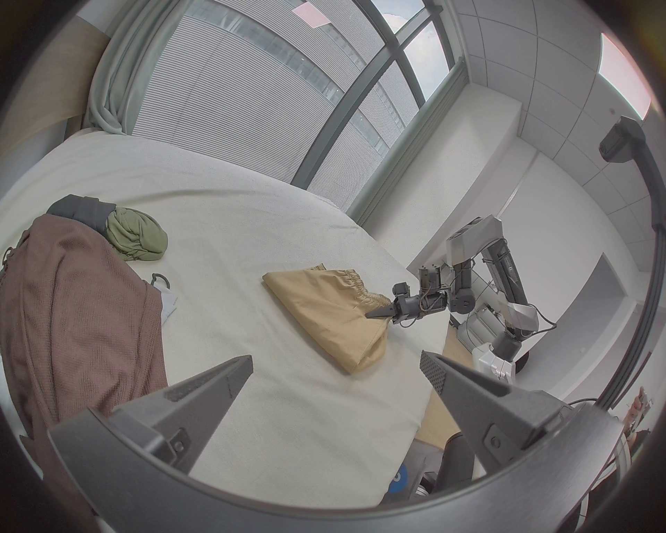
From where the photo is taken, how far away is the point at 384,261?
40.59 inches

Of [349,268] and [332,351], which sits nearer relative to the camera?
[332,351]

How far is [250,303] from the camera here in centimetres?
29.5

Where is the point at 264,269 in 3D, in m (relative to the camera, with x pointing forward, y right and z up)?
(0.384, -0.151, -0.006)

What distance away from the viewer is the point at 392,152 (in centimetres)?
169.2

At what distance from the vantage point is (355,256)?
806mm

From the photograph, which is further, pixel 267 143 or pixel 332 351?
pixel 267 143

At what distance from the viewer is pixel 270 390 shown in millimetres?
200

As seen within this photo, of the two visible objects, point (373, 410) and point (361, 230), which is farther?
point (361, 230)

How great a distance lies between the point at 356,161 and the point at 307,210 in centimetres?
109.1

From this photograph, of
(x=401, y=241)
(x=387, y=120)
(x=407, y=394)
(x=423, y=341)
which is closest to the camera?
(x=407, y=394)

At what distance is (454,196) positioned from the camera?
1.734 meters

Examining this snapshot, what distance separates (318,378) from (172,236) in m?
0.382

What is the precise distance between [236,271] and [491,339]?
2842 millimetres

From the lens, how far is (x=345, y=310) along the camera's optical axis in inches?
14.97

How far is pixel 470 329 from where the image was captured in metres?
1.944

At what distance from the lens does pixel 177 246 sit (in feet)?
0.902

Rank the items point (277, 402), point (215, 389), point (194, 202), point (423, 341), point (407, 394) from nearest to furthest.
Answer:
point (215, 389), point (277, 402), point (407, 394), point (194, 202), point (423, 341)

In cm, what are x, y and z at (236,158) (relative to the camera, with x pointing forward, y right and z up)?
(104.5, -67.3, 76.1)

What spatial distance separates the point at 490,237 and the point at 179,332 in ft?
1.960

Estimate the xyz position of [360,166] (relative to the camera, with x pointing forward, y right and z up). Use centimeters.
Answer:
(173.4, 28.8, 105.6)

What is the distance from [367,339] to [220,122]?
4.512ft

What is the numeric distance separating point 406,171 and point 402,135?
1.514 feet
